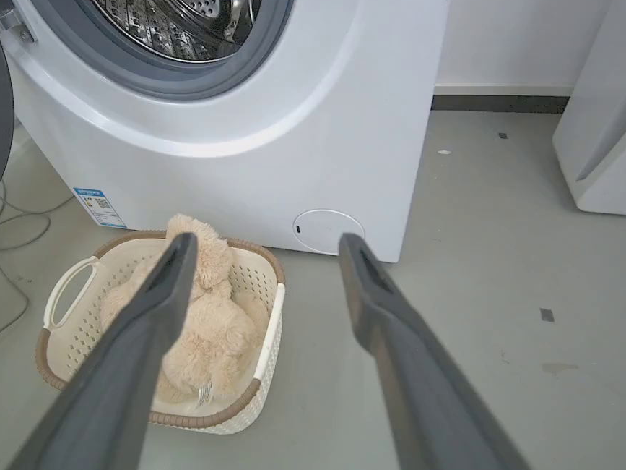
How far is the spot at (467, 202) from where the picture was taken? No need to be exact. 725 millimetres.
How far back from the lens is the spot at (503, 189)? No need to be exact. 740 millimetres.
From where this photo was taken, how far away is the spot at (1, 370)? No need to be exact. 534 millimetres.
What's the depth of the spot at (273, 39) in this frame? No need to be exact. 368 millimetres.
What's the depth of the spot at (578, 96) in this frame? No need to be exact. 685 millimetres.
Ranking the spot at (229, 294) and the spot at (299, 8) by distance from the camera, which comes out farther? The spot at (229, 294).
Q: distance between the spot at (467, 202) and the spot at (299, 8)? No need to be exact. 515 millimetres.
